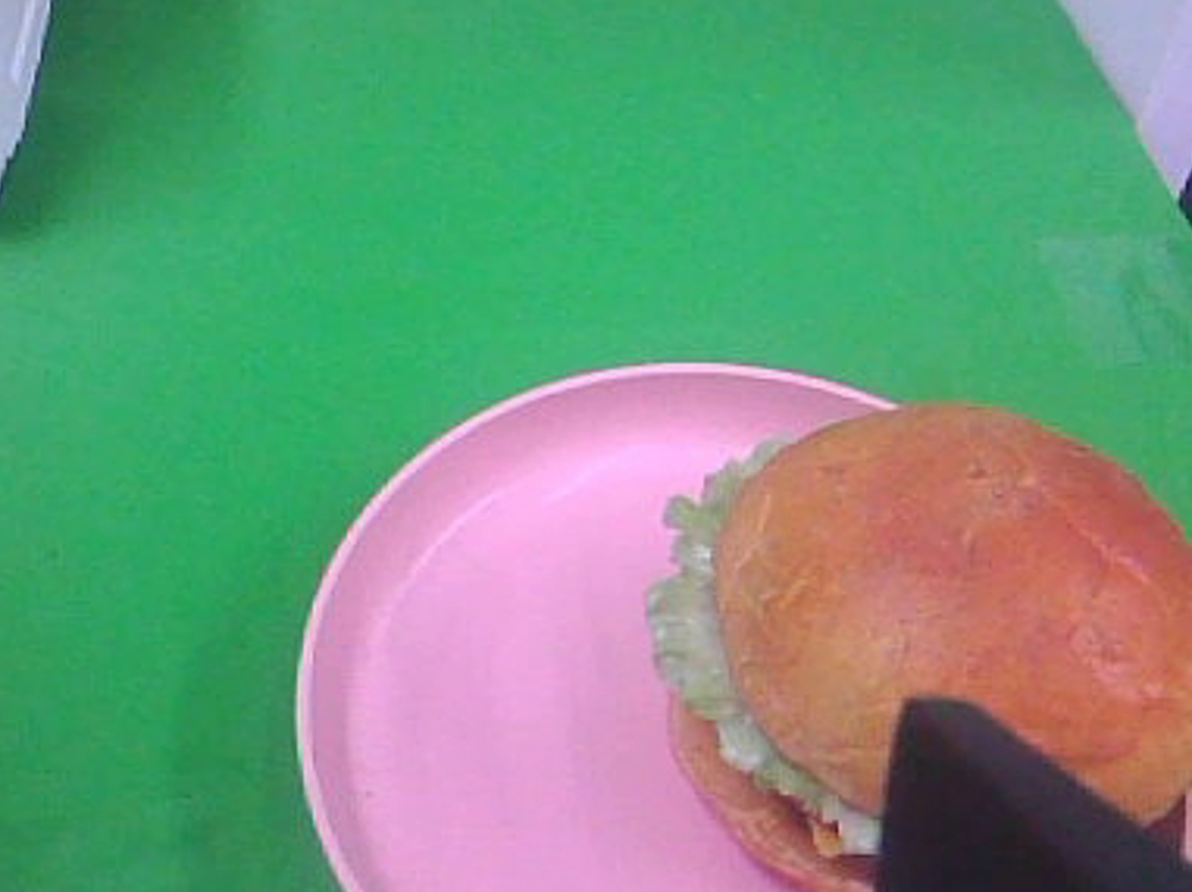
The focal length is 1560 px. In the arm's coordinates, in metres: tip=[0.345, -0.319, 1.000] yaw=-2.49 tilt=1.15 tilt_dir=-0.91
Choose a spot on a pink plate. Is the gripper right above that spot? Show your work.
Pink plate: at (502, 758)
Where the gripper would land: below the image
Gap right in the image ≈ 0.016 m
Gap up in the image ≈ 0.149 m
Image right, in the arm's axes = (cos(yaw), sin(yaw)) = (cos(-2.49), sin(-2.49)) = (-0.795, -0.606)
Image up, in the arm's axes = (-sin(yaw), cos(yaw)) = (0.606, -0.795)
Move = gap right × image right + gap up × image up = 0.016 × (-0.795, -0.606) + 0.149 × (0.606, -0.795) = (0.078, -0.128) m
Target = tip + move = (0.345, -0.319) + (0.078, -0.128) = (0.423, -0.447) m
Length of the move = √(0.078² + (-0.128)²) = 0.150 m
Lined up (within 0.02 m)? 0.150 ≥ 0.02, so no
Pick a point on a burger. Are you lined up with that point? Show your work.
Burger: at (943, 615)
Where the gripper would land: below the image
Gap right in the image ≈ 0.100 m
Gap up in the image ≈ 0.124 m
Image right, in the arm's axes = (cos(yaw), sin(yaw)) = (cos(-2.49), sin(-2.49)) = (-0.795, -0.606)
Image up, in the arm's axes = (-sin(yaw), cos(yaw)) = (0.606, -0.795)
Move = gap right × image right + gap up × image up = 0.100 × (-0.795, -0.606) + 0.124 × (0.606, -0.795) = (-0.004, -0.159) m
Target = tip + move = (0.345, -0.319) + (-0.004, -0.159) = (0.341, -0.478) m
Length of the move = √((-0.004)² + (-0.159)²) = 0.159 m
Lined up (within 0.02 m)? 0.159 ≥ 0.02, so no
